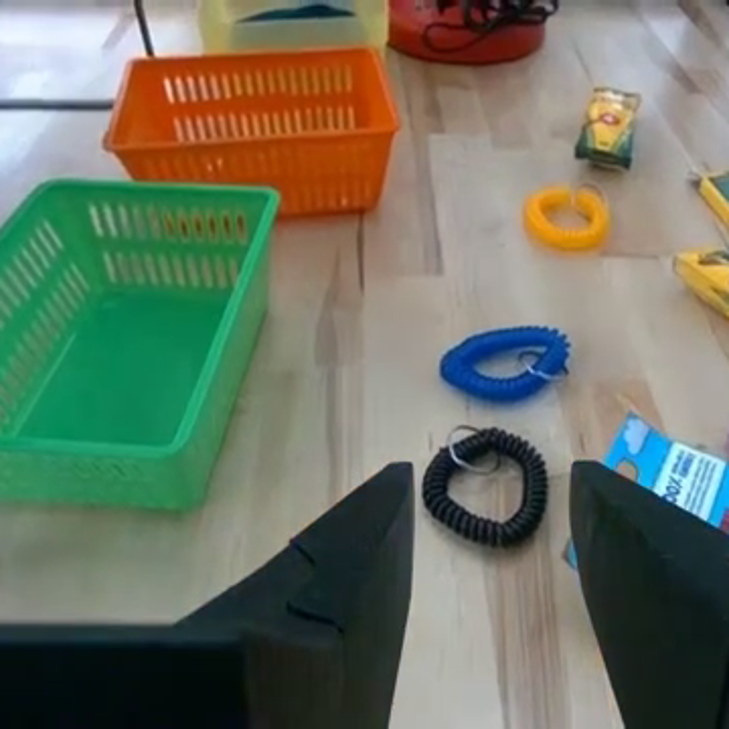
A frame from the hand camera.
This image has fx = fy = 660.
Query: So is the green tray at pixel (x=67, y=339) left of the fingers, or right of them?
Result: Left
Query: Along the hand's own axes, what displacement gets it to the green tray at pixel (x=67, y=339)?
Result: Left by 184 millimetres, then down by 35 millimetres, then forward by 195 millimetres
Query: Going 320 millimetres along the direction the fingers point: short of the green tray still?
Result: No
